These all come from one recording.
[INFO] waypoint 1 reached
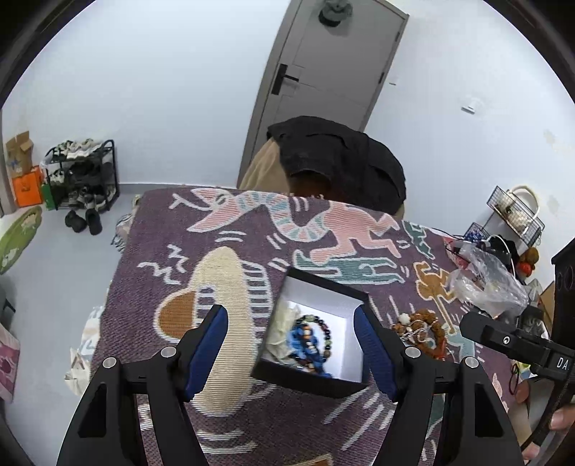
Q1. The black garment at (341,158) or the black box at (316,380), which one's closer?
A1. The black box

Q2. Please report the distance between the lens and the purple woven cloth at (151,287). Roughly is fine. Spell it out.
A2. Twenty-three centimetres

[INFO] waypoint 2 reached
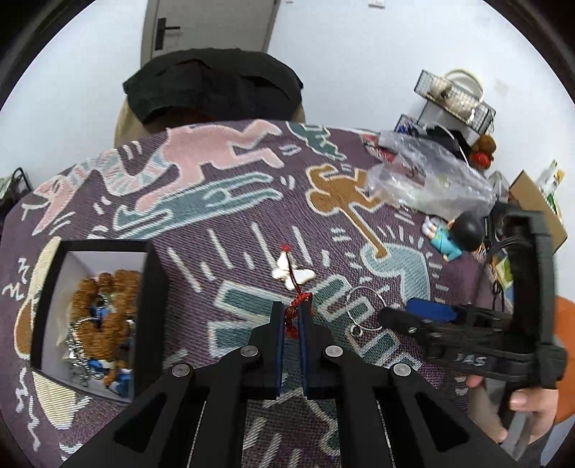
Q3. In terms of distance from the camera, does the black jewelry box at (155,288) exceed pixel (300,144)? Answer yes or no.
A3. No

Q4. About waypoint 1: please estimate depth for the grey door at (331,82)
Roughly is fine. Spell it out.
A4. One hundred twenty-four centimetres

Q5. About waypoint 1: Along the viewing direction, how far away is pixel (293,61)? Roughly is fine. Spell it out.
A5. One hundred eight centimetres

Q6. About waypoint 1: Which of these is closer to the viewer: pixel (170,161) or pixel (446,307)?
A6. Pixel (446,307)

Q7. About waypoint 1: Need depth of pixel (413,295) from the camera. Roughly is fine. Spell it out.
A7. Thirty-six centimetres

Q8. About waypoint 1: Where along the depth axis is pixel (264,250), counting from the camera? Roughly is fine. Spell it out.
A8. Thirty-four centimetres

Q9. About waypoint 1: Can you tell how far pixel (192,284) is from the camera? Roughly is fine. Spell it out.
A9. Twenty-six centimetres

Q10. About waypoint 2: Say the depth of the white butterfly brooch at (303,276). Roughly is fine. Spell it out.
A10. Twenty-one centimetres

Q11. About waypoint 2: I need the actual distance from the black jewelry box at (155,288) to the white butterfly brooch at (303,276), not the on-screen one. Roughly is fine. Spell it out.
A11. Thirteen centimetres

